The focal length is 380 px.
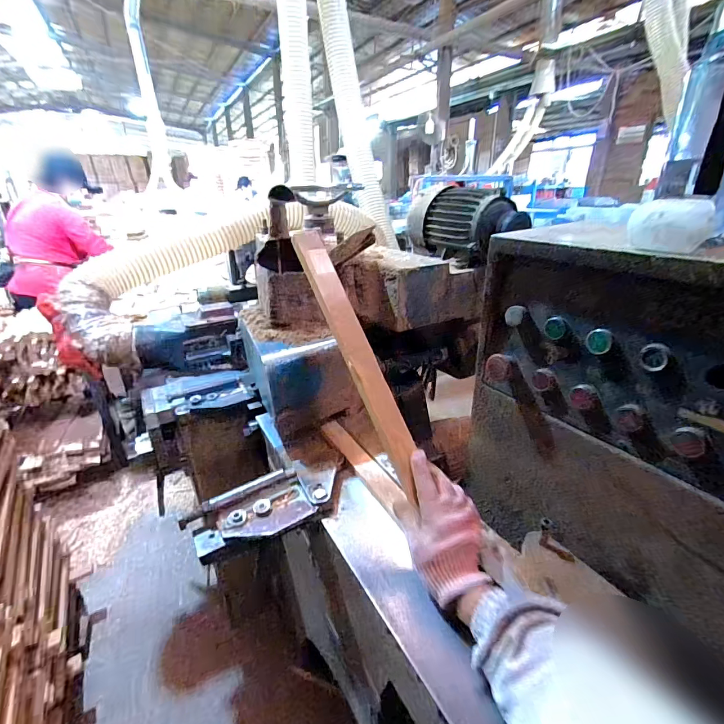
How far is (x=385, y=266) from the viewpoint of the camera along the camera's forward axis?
81.5 centimetres

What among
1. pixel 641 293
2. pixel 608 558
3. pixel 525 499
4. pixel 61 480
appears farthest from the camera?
pixel 61 480

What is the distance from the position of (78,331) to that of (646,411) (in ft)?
3.896

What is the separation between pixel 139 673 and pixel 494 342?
4.604 feet

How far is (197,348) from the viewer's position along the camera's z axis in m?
1.070

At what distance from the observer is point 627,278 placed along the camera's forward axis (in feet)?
1.305

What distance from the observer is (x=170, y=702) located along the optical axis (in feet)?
3.494

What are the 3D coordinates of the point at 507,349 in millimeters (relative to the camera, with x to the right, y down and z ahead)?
(210, -18, 547)

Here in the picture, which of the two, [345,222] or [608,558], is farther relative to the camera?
[345,222]

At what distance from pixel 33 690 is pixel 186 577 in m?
0.635

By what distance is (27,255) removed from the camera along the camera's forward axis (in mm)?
1910

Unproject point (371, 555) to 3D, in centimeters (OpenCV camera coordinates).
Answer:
(1.4, 28.2, 55.1)

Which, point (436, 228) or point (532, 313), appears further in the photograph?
point (436, 228)

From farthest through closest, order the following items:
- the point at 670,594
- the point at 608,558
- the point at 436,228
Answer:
the point at 436,228 → the point at 608,558 → the point at 670,594

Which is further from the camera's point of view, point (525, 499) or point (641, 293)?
point (525, 499)

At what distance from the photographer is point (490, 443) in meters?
0.623

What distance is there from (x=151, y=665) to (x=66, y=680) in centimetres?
25.7

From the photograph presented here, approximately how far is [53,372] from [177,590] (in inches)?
38.62

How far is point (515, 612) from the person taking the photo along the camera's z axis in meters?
0.395

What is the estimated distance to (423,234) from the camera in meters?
0.977

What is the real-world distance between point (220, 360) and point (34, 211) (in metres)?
1.627

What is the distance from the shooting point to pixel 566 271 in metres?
0.448

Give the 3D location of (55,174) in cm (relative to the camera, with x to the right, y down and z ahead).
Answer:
(-165.2, -100.8, 204.2)
